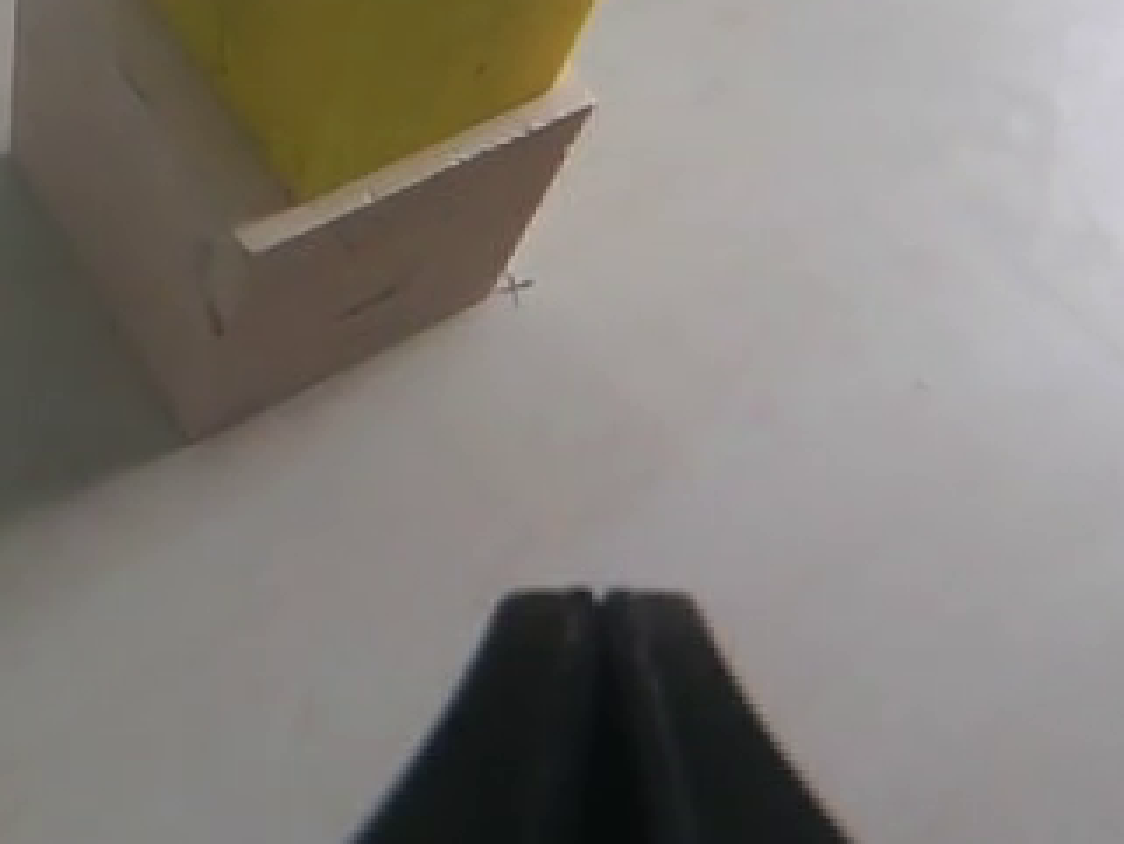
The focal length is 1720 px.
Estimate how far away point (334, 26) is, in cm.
26.2
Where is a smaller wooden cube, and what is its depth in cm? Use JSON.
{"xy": [246, 295], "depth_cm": 30.8}
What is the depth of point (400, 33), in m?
0.271
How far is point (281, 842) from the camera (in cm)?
32.6
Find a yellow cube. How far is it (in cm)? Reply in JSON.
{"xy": [358, 57], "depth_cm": 26.9}
